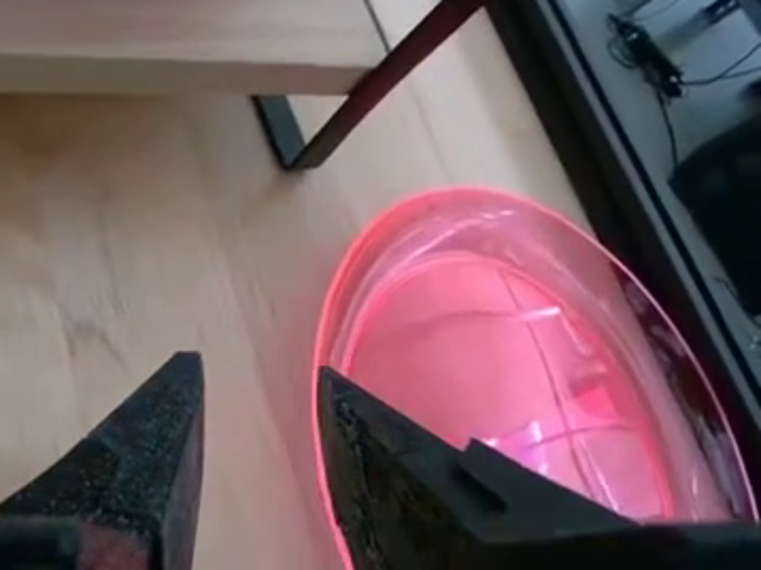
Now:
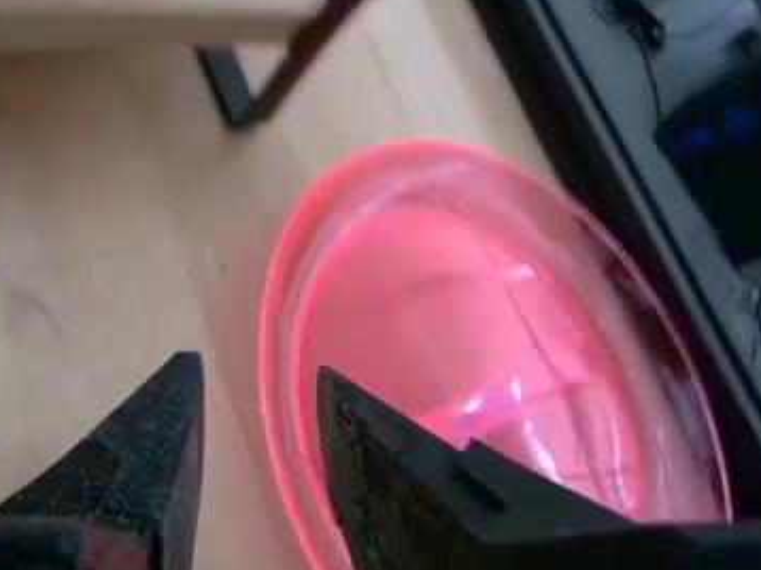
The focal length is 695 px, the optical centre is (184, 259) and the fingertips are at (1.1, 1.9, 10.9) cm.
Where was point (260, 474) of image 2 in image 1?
[305, 493]
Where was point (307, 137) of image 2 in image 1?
[354, 182]
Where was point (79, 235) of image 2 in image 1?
[138, 266]
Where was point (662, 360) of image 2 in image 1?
[695, 407]
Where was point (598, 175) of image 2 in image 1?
[632, 224]
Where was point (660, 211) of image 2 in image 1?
[692, 261]
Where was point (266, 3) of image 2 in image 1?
[324, 58]
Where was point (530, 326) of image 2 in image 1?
[549, 365]
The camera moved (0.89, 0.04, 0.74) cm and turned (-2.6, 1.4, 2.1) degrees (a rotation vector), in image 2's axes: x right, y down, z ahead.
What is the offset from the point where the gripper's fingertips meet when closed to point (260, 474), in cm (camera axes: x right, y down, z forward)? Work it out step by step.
In image 1: (305, 493)
Lens distortion: small
Corrected for the turn = (305, 493) rotated by (2.6, -1.4, -2.1) degrees = (294, 453)
Parallax in x = 294 − 260 = 34 px
Pixels from centre = 294 − 184 = 110 px
Depth = (focal length × move right − pixels from centre × move ahead) ÷ parallax = (695 × 0.89 − 110 × 0.74) ÷ 34 = (618.55 − 81.4) ÷ 34 = 537.15 ÷ 34 = 15.8 cm
Right of the camera = (x − centre x) × depth ÷ focal length = (260 − 184) × 15.8 ÷ 695 = 1.7 cm
Down from the camera = (y − centre y) × depth ÷ focal length = (474 − 259) × 15.8 ÷ 695 = 4.9 cm
Offset = (right, down, depth) − fingertips = (1.7, 4.9, 15.8) − (1.1, 1.9, 10.9) = (0.6, 3.0, 4.9) cm
Between the fingers? no
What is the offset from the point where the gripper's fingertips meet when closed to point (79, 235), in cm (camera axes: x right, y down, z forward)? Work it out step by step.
In image 1: (138, 266)
Lens distortion: small
Corrected for the turn = (138, 266) rotated by (2.6, -1.4, -2.1) degrees = (121, 236)
Parallax in x = 121 − 79 = 42 px
Pixels from centre = 121 − 184 = -63 px
Depth = (focal length × move right − pixels from centre × move ahead) ÷ parallax = (695 × 0.89 − (-63) × 0.74) ÷ 42 = (618.55 − (-46.62)) ÷ 42 = 665.17 ÷ 42 = 15.8 cm
Right of the camera = (x − centre x) × depth ÷ focal length = (79 − 184) × 15.8 ÷ 695 = -2.4 cm
Down from the camera = (y − centre y) × depth ÷ focal length = (235 − 259) × 15.8 ÷ 695 = -0.5 cm
Offset = (right, down, depth) − fingertips = (-2.4, -0.5, 15.8) − (1.1, 1.9, 10.9) = (-3.5, -2.4, 4.9) cm
Between the fingers? no
